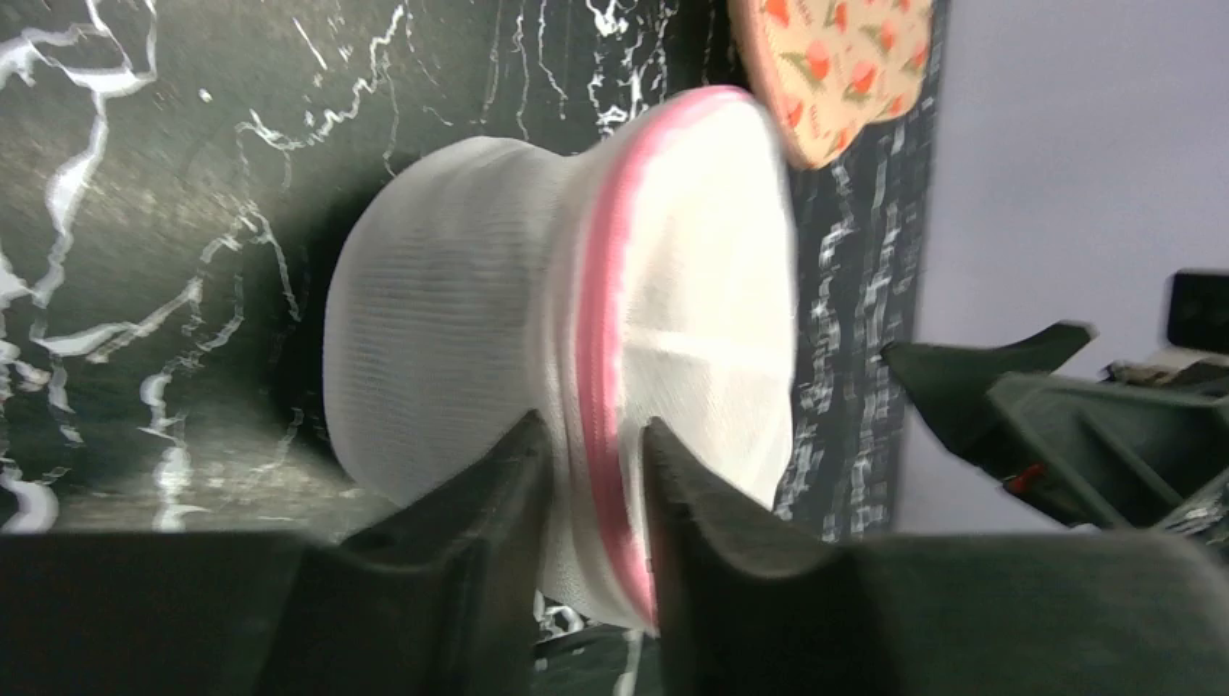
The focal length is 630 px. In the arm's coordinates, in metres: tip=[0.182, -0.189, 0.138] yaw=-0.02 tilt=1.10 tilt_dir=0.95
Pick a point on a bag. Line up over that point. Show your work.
Bag: pixel (464, 334)
Going straight down, the gripper lands at: (593, 428)
Offset right in the image ≈ -0.014 m
Offset up in the image ≈ 0.023 m
Image right, in the arm's axes = (cos(yaw), sin(yaw)) = (cos(-0.02), sin(-0.02)) = (1.000, -0.020)
Image up, in the arm's axes = (-sin(yaw), cos(yaw)) = (0.020, 1.000)
Move = offset right × image right + offset up × image up = -0.014 × (1.000, -0.020) + 0.023 × (0.020, 1.000) = (-0.014, 0.023) m
Goal = tip + move = (0.182, -0.189) + (-0.014, 0.023) = (0.168, -0.166) m
Length of the move = √((-0.014)² + 0.023²) = 0.027 m
Lined up before the move (within 0.02 m)? 0.027 ≥ 0.02, so no
